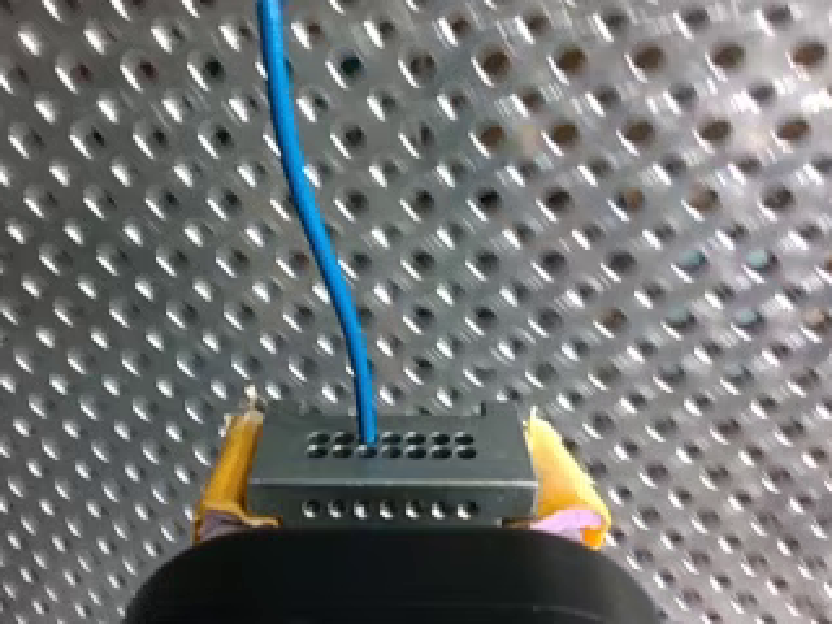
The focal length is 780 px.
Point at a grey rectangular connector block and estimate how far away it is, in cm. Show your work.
Pixel: (443, 474)
Endpoints: (256, 465), (531, 465)
Span in pixels = 531 - 256 = 275 px
True span ≈ 3.9 cm
Depth = focal length · true span / span in pixels = 780 · 3.9 / 275 = 11.1 cm
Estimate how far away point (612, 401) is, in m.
0.260
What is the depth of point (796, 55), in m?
0.203
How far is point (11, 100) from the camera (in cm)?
23.5
